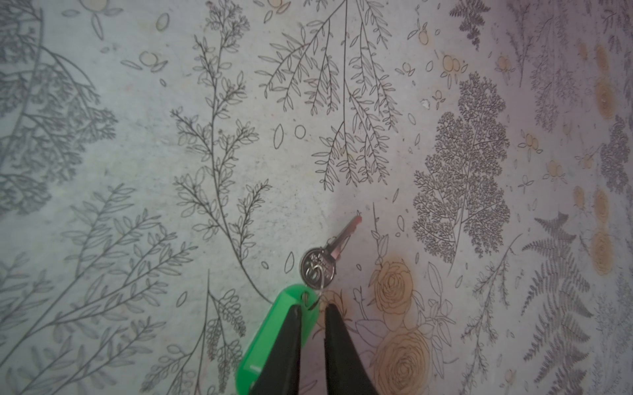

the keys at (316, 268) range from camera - 4 in
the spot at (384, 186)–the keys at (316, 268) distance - 2 in
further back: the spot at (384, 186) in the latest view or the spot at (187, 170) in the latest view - The spot at (384, 186) in the latest view
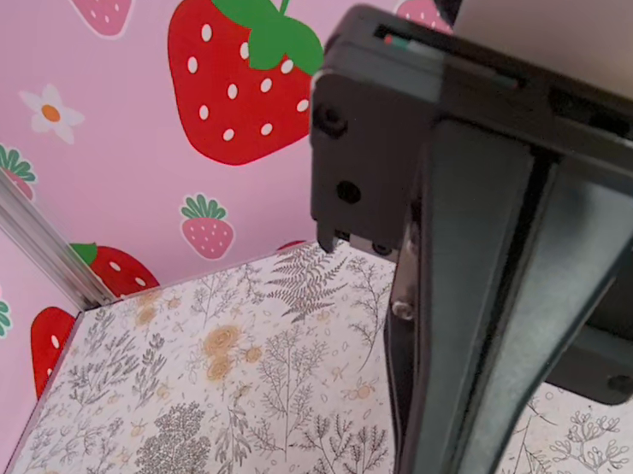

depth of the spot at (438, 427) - 4 in
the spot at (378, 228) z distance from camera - 6 in
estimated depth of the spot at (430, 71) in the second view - 5 in
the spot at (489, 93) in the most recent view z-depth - 5 in
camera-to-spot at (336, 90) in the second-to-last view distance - 5 in
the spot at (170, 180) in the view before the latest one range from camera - 4 in
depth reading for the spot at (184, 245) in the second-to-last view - 4 in
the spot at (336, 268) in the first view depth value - 4 in
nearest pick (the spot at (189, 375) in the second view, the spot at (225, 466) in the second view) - The spot at (225, 466) in the second view
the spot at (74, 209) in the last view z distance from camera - 32 in
